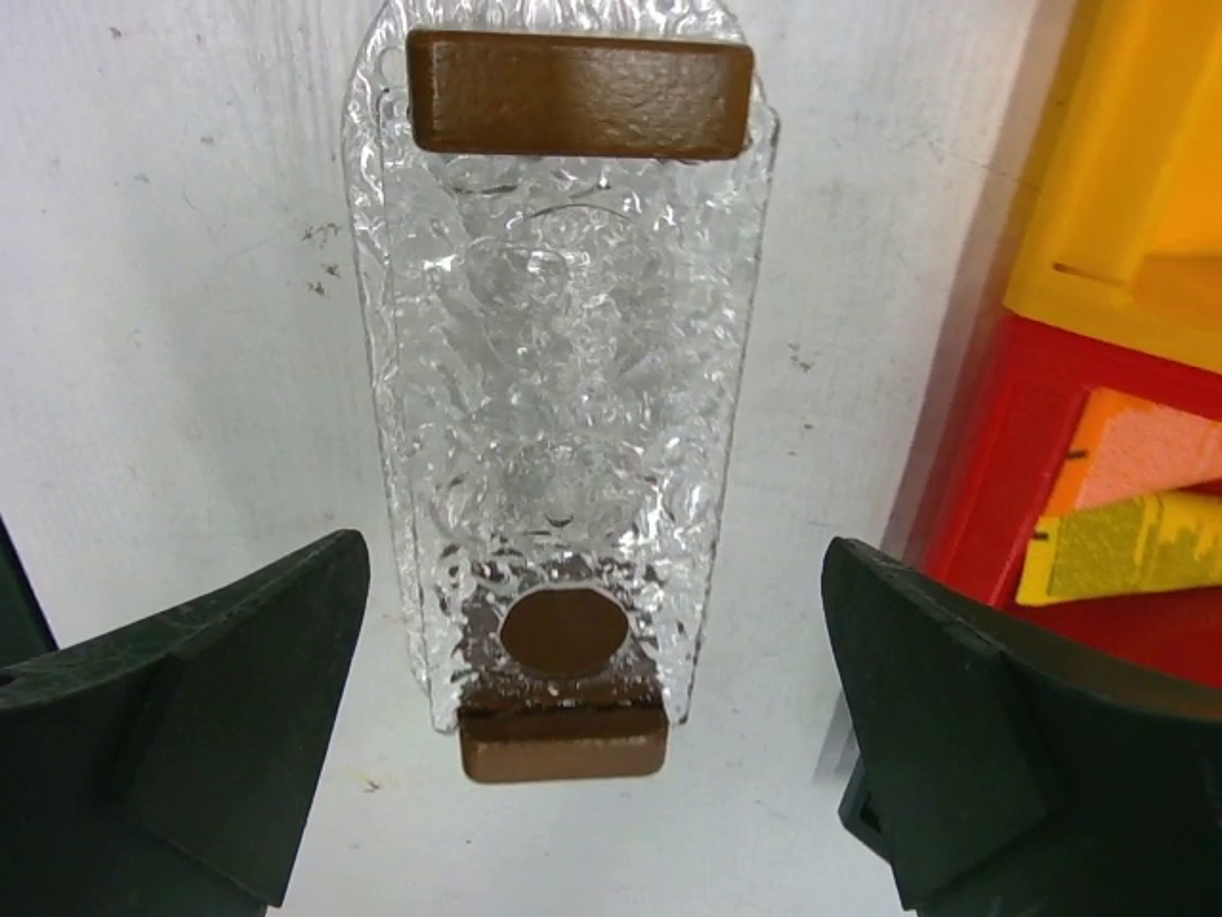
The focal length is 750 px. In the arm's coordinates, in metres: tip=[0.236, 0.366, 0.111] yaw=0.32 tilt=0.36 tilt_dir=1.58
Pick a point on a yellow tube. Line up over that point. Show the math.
Yellow tube: at (1156, 543)
Spot straight below the gripper: (559, 351)
Offset right in the picture ≈ 0.195 m
Offset up in the picture ≈ -0.057 m
Picture right, in the arm's axes = (cos(yaw), sin(yaw)) = (cos(0.32), sin(0.32)) = (0.949, 0.315)
Picture up, in the arm's axes = (-sin(yaw), cos(yaw)) = (-0.315, 0.949)
Move = offset right * picture right + offset up * picture up = 0.195 * (0.949, 0.315) + (-0.057) * (-0.315, 0.949) = (0.203, 0.007) m
New position = tip + move = (0.236, 0.366) + (0.203, 0.007) = (0.439, 0.373) m
Length of the move = sqrt(0.203^2 + 0.007^2) = 0.203 m
Lined up before the move (within 0.02 m)? 0.203 >= 0.02, so no
